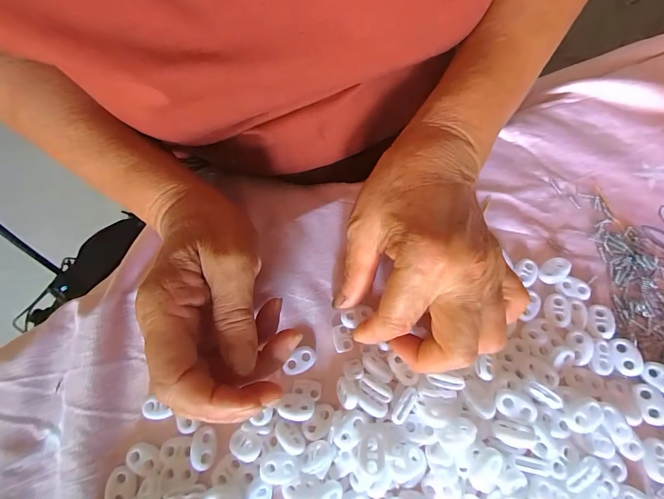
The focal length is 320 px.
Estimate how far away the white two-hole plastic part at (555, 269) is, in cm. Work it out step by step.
Opposite edges: (538, 270), (570, 270)
Physical size ≈ 2.3 cm
Apparent size = 570 - 538 = 32 px
Depth = focal length × physical size / apparent size = 320 × 2.3 / 32 = 23.0 cm
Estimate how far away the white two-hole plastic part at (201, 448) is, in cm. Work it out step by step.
Opposite edges: (205, 425), (202, 471)
Physical size ≈ 2.7 cm
Apparent size = √((205 - 202)² + (471 - 425)²) = 46 px
Depth = focal length × physical size / apparent size = 320 × 2.7 / 46 = 18.8 cm
